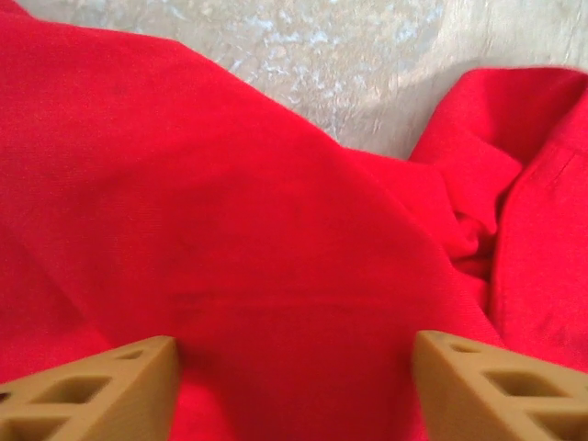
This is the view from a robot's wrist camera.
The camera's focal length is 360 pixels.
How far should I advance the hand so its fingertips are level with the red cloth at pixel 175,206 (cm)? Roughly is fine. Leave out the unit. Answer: 2
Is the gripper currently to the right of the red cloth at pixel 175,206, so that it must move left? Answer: Yes.
